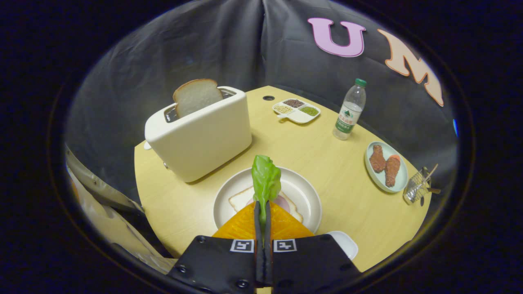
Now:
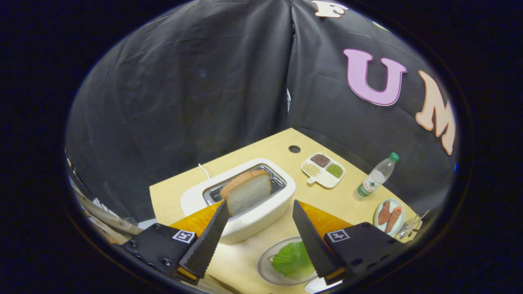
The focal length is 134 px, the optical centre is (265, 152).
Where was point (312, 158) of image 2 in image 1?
[284, 102]
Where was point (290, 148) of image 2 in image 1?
[264, 97]
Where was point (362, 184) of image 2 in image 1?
[338, 118]
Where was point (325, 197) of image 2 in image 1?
[299, 133]
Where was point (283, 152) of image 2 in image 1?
[257, 101]
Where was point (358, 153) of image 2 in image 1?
[337, 103]
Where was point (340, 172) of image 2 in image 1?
[315, 112]
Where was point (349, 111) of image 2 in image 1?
[319, 63]
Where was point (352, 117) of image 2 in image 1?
[323, 69]
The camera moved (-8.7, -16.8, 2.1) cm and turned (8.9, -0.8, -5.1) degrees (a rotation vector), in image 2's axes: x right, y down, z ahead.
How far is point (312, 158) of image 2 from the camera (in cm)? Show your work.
In image 1: (284, 102)
Lens distortion: too large to triangulate
Estimated depth ≈ 52.3 cm
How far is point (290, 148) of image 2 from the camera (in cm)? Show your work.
In image 1: (264, 97)
Lens distortion: too large to triangulate
Estimated depth ≈ 60.7 cm
